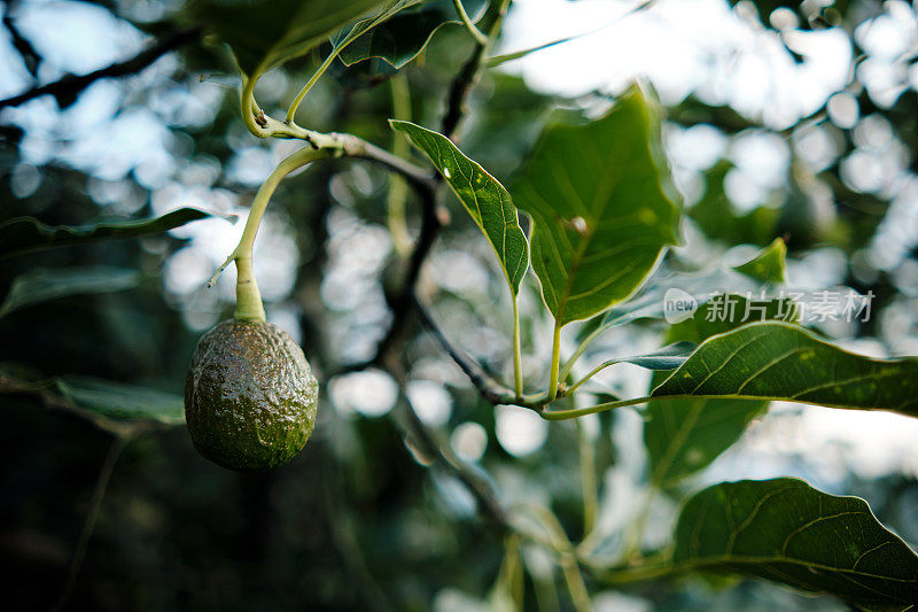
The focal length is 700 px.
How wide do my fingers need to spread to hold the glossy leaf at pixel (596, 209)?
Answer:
2.6 inches
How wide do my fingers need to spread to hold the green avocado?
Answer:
2.3 inches
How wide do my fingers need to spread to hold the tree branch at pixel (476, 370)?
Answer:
0.3 inches
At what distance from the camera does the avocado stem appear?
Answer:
11.8 inches
